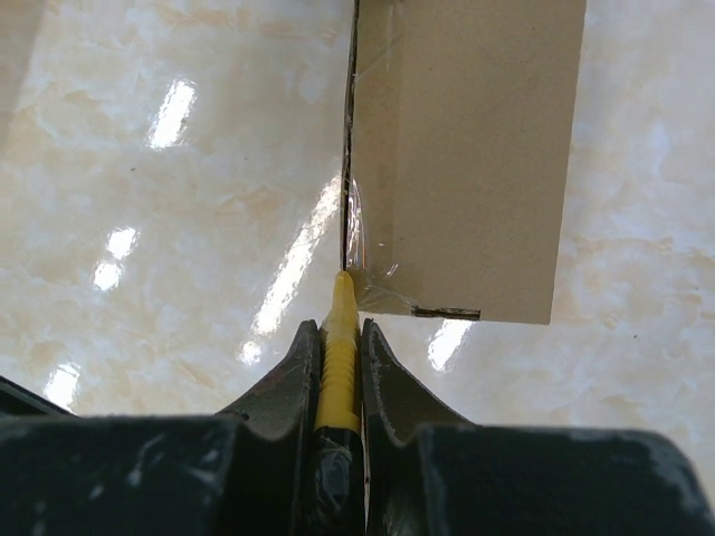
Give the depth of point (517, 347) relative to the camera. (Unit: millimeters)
Roughly 251 millimeters.
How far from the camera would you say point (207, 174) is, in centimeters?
I'd say 24.5 centimeters.
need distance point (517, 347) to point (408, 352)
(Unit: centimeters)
Just about 6.3 centimeters.
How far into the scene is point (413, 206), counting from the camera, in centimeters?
18.6 centimeters from the camera.
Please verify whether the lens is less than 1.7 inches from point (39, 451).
yes
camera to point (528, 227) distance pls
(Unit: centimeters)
It's 18.2 centimeters away.
